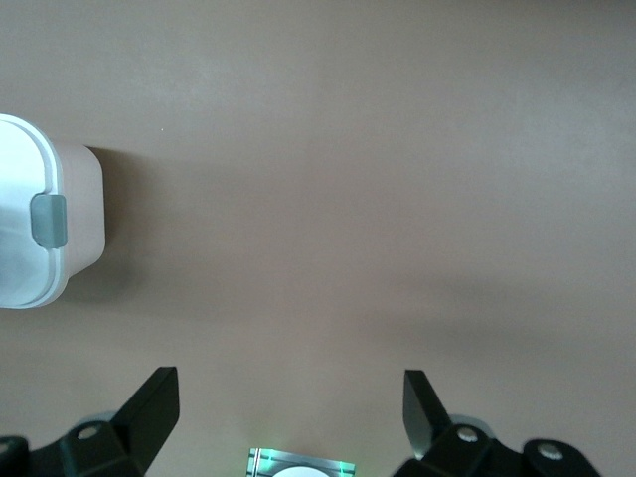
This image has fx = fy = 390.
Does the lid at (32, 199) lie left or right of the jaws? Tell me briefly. Pretty sure it's left.
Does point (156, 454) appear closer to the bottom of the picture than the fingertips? Yes.
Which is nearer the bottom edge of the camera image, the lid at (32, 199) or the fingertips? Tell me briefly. The fingertips are nearer the bottom of the camera image than the lid at (32, 199).
